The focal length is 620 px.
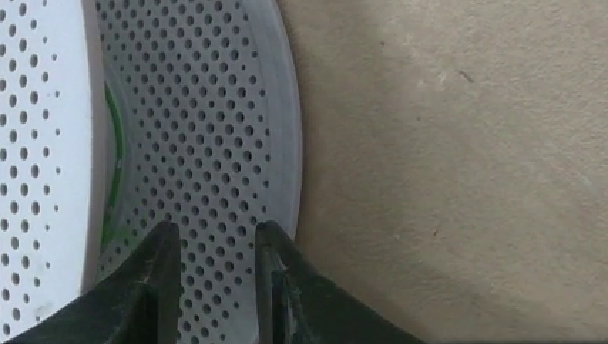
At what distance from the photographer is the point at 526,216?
13.2 cm

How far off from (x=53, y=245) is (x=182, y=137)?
64 mm

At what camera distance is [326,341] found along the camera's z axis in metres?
0.08

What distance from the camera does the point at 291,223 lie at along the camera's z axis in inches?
6.09

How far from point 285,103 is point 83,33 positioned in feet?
0.20

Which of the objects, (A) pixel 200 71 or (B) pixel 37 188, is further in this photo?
(A) pixel 200 71

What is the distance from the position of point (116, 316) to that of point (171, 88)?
0.314 feet

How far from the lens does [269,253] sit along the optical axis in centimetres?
12.3

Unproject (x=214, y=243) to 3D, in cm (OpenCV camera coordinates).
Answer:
(-2.4, 1.9, 16.5)

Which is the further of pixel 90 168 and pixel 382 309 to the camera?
pixel 382 309

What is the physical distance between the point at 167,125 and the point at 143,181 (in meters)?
0.02

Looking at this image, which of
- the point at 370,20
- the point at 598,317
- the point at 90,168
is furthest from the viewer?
the point at 370,20

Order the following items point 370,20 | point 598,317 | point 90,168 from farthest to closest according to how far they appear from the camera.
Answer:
point 370,20, point 598,317, point 90,168

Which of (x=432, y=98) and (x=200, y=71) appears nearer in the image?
(x=432, y=98)

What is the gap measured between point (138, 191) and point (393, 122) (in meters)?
0.08

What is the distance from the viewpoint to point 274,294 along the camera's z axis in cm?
11.1

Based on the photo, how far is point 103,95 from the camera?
106 millimetres

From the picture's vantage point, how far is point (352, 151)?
5.91 inches

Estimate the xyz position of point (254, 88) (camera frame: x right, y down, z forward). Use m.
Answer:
(-0.013, -0.021, 0.158)

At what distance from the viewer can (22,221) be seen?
0.12m

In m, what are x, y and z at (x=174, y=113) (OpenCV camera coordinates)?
(-0.036, -0.016, 0.169)

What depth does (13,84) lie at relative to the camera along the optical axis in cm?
11.6
